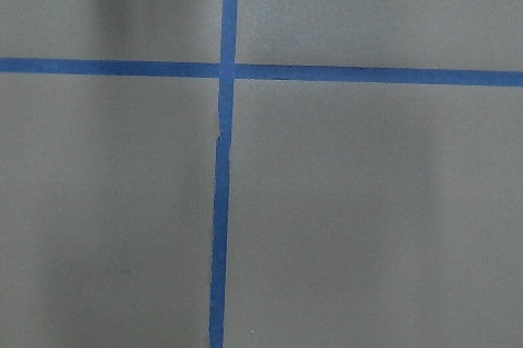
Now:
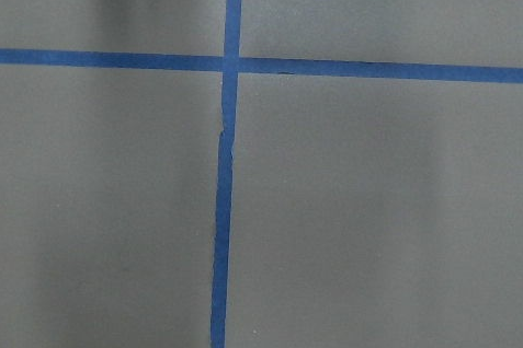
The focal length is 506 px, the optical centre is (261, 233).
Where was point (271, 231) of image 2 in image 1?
[268, 233]
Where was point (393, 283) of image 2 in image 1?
[388, 284]
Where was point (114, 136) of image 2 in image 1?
[114, 142]
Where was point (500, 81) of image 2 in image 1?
[491, 84]
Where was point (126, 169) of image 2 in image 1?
[126, 173]
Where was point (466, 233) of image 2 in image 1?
[459, 234]
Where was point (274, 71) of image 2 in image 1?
[269, 77]
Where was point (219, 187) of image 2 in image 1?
[217, 191]
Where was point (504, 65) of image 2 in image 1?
[495, 68]
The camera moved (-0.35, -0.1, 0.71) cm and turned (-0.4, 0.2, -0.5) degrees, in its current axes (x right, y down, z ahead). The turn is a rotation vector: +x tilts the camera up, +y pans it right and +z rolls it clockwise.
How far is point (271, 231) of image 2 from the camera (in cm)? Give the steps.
Same point in image 1: (268, 233)
Lens distortion: small
With the camera's turn undone = (268, 233) rotated by (0.4, -0.2, 0.5) degrees = (266, 230)
Disparity in x = 266 - 271 = -5 px, too small to triangulate
Depth by eye ≈ 33.2 cm
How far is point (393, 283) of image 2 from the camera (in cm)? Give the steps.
Same point in image 1: (388, 284)
Lens distortion: small
With the camera's turn undone = (388, 284) rotated by (0.4, -0.2, 0.5) degrees = (386, 281)
Disparity in x = 386 - 393 = -7 px, too small to triangulate
Depth by eye ≈ 33.2 cm
